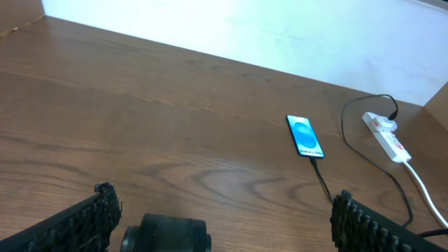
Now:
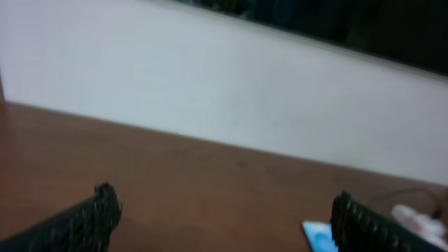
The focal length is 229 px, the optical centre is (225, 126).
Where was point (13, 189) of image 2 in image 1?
[78, 77]
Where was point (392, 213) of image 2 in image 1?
[362, 117]
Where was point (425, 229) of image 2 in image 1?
[380, 125]
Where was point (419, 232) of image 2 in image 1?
[376, 127]
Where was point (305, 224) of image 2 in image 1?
[289, 116]
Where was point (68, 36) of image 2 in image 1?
out of view
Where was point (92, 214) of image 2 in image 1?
on the gripper
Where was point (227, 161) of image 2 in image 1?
[233, 72]
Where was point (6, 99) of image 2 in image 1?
[46, 13]
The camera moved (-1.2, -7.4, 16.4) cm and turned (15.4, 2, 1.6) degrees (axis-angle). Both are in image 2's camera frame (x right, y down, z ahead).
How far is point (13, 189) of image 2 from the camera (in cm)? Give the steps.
Same point in image 1: (78, 77)
Lens distortion: small
Corrected for the turn = (78, 77) rotated by (-15.4, -2, -1.6) degrees = (69, 143)
Disparity in x = 69 − 13 = 56 px
Pixels from centre = 69 − 225 = -156 px
Depth = (focal length × move right − pixels from centre × move ahead) ÷ disparity = (229 × (-1.2) − (-156) × 16.4) ÷ 56 = (-274.8 − (-2558.4)) ÷ 56 = 2283.6 ÷ 56 = 40.8 cm
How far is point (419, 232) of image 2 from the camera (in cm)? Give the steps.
Same point in image 1: (376, 127)
Lens distortion: small
Corrected for the turn = (376, 127) rotated by (-15.4, -2, -1.6) degrees = (371, 185)
Disparity in x = 371 − 419 = -48 px
Pixels from centre = 371 − 225 = 146 px
Depth = (focal length × move right − pixels from centre × move ahead) ÷ disparity = (229 × (-1.2) − 146 × 16.4) ÷ (-48) = (-274.8 − 2394.4) ÷ (-48) = -2669.2 ÷ (-48) = 55.6 cm
